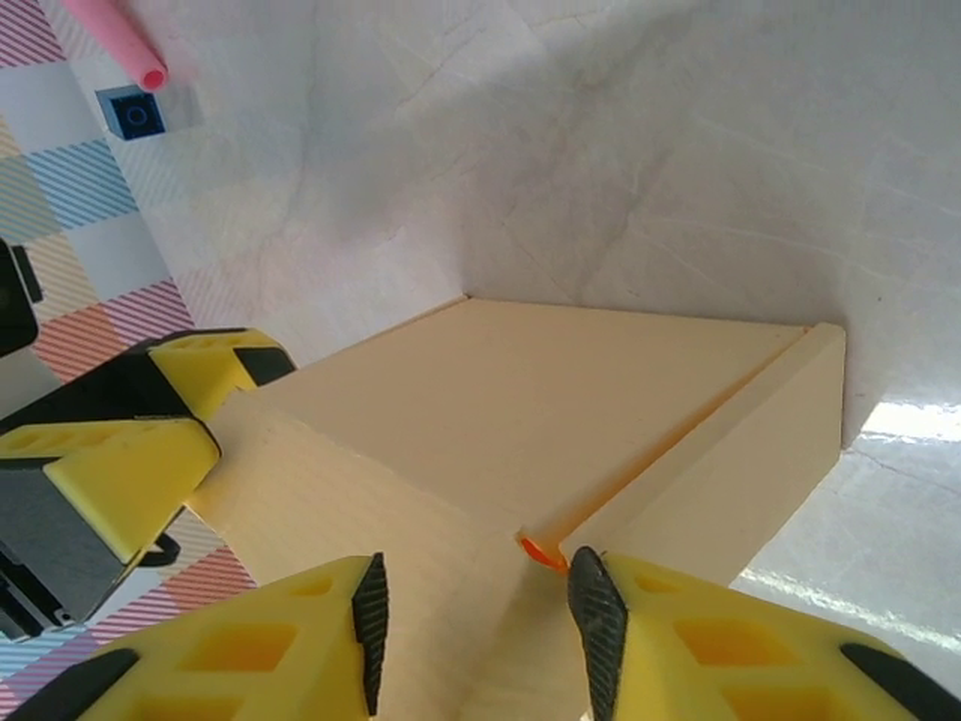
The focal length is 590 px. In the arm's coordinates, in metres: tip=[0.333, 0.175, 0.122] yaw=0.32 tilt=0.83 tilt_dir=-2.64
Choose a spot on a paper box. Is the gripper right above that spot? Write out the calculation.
Paper box: pixel (571, 406)
Where the gripper would land: (554, 526)
Gap right in the picture ≈ -0.024 m, ignoring height (the point only appears right of the landing spot because of the viewpoint)
Gap up in the picture ≈ -0.007 m, ignoring height (the point only appears above the landing spot because of the viewpoint)
Picture right, in the arm's axes = (cos(yaw), sin(yaw)) = (cos(0.32), sin(0.32)) = (0.949, 0.315)
Picture up, in the arm's axes = (-sin(yaw), cos(yaw)) = (-0.315, 0.949)
Move = gap right · picture right + gap up · picture up = -0.024 · (0.949, 0.315) + (-0.007) · (-0.315, 0.949) = (-0.021, -0.014) m
New position = tip + move = (0.333, 0.175) + (-0.021, -0.014) = (0.312, 0.161) m
Length of the move = √((-0.021)² + (-0.014)²) = 0.025 m
Lined up (within 0.02 m)? 0.025 ≥ 0.02, so no
